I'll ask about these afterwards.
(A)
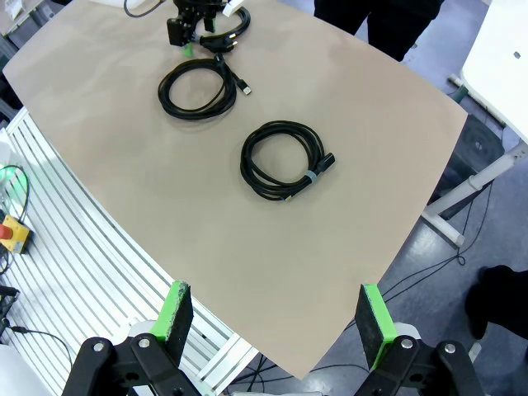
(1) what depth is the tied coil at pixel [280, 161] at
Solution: 482 millimetres
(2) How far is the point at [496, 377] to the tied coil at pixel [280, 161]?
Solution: 1722 millimetres
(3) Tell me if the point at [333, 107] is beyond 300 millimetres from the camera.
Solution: yes
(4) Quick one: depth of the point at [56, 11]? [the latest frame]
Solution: 1493 millimetres
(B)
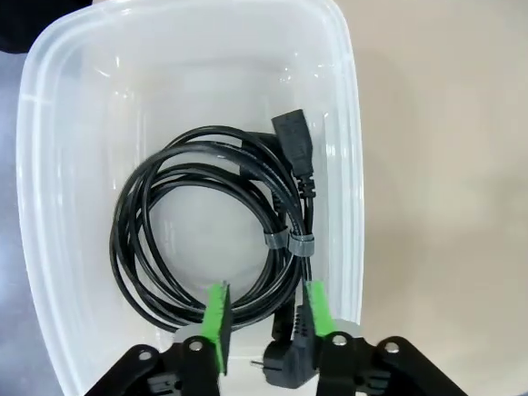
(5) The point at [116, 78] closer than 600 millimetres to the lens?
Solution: yes
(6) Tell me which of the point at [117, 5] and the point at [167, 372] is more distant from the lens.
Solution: the point at [117, 5]
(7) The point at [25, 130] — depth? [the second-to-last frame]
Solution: 711 millimetres
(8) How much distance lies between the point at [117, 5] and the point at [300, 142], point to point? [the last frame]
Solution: 147 millimetres
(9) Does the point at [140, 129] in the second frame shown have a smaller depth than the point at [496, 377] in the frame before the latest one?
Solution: yes
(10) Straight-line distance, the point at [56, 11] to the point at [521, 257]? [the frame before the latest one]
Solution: 3583 millimetres
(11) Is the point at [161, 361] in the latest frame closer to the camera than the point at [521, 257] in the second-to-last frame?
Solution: yes
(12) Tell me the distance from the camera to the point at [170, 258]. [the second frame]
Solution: 284 millimetres
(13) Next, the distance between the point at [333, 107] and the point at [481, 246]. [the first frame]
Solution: 1349 millimetres
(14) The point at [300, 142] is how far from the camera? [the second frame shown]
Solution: 208 millimetres
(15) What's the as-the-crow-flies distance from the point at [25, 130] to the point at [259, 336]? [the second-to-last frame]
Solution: 934 millimetres
